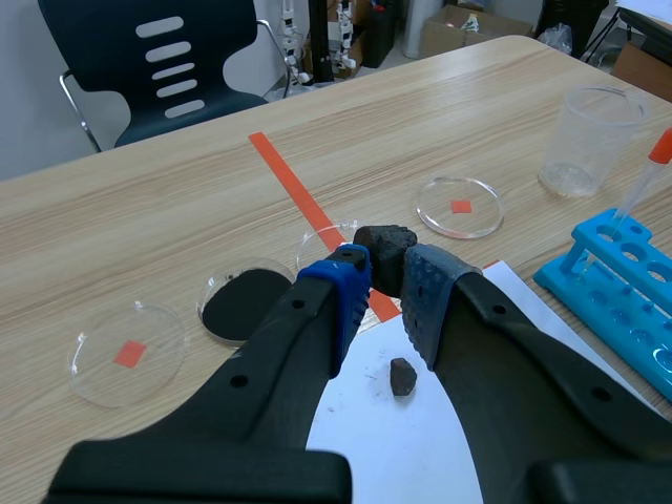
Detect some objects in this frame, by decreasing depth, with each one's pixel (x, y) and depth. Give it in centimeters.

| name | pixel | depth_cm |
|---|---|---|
| cardboard box | [442, 33] | 203.3 |
| black chair | [167, 59] | 99.7 |
| cardboard box | [633, 65] | 94.7 |
| clear petri dish | [452, 207] | 43.9 |
| clear petri dish | [312, 248] | 40.5 |
| clear plastic cup | [594, 126] | 38.3 |
| clear petri dish | [235, 299] | 36.3 |
| blue test tube rack | [616, 282] | 35.5 |
| clear petri dish | [132, 351] | 33.2 |
| white paper sheet | [415, 448] | 28.3 |

